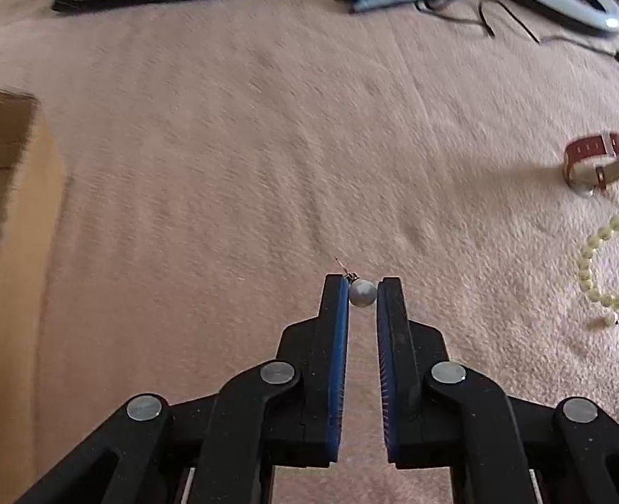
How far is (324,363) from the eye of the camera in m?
0.089

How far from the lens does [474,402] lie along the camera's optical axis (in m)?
0.072

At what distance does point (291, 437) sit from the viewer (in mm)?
74

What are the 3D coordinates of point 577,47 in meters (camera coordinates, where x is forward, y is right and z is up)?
(0.387, 0.313, 0.230)

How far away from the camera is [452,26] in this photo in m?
0.361

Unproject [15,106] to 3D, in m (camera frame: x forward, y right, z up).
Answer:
(0.181, -0.161, 0.068)

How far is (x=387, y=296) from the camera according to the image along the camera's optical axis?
0.111 metres

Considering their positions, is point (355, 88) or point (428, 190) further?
point (355, 88)

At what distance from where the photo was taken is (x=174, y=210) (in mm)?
233

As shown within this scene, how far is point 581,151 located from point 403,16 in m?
0.220

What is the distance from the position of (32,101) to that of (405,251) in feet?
0.721

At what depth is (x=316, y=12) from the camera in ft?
1.123

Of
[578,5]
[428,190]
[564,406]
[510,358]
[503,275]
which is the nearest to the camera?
[564,406]

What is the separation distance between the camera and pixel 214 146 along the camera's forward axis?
25.7 centimetres

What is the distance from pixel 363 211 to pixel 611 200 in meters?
0.208

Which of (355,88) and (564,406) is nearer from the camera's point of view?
(564,406)

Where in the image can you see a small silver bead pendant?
(363, 293)

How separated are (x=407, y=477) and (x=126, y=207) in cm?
20.4
